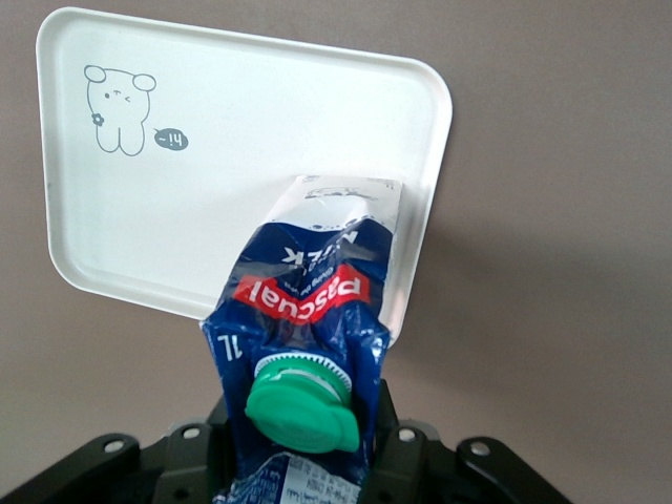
Q: Would the green cap at (298, 404) go between two walls 10 millimetres apart? Write 1 for yes and 0 for no.
A: 0
Q: What is the distance between the camera and the green cap at (298, 404)? No need to be exact. Don't use digits.
A: One hundred eleven millimetres.
